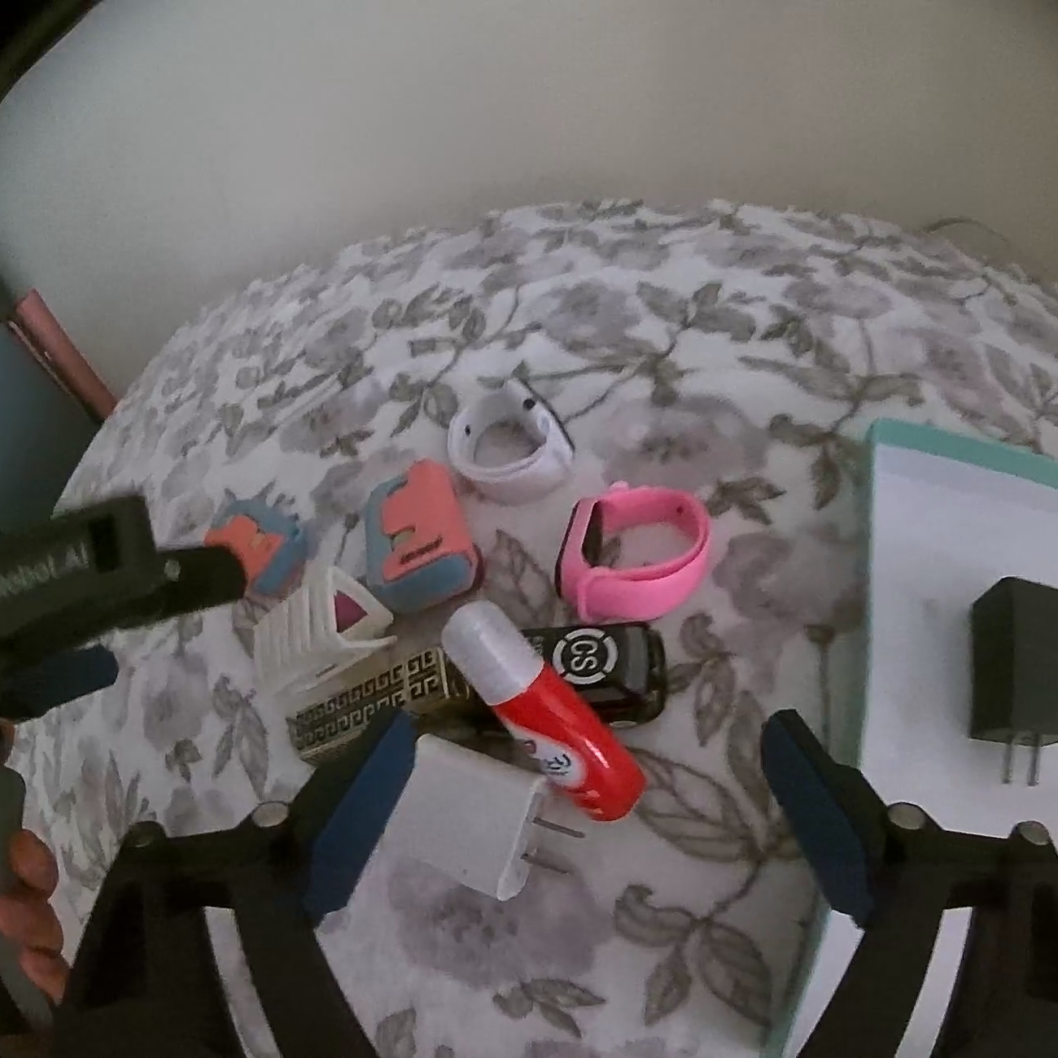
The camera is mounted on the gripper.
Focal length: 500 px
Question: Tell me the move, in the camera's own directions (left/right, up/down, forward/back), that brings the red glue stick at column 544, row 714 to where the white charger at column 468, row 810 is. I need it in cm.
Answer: 2.3 cm to the left, then 3.2 cm down, then 0.7 cm forward

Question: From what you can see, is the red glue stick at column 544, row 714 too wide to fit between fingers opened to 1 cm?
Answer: yep

